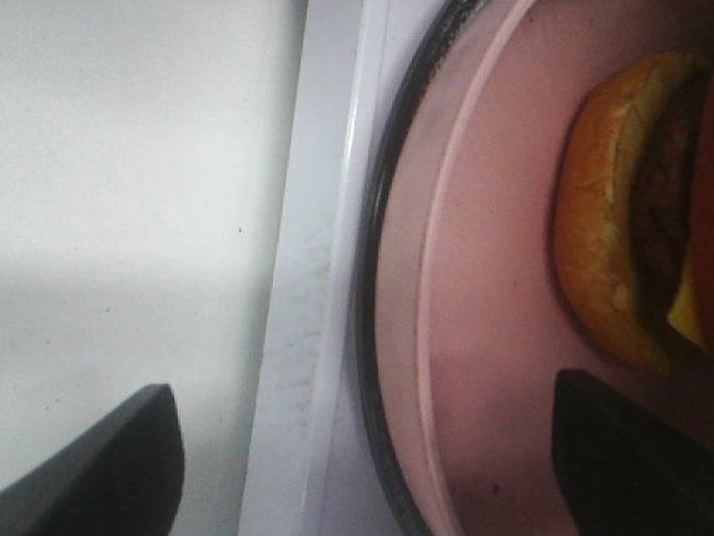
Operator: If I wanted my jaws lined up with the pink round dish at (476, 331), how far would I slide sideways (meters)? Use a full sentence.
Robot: With respect to the gripper tips, the lateral displacement of the pink round dish at (476, 331) is 0.035 meters right.
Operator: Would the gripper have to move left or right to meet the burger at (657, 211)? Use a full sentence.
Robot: To center on the burger at (657, 211), the arm must translate right.
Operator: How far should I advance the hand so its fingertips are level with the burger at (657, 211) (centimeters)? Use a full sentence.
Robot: Depth-wise, along the approach, the burger at (657, 211) lies in front of the fingers by 5.5 centimeters.
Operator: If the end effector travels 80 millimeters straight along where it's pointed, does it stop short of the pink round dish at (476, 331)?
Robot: no
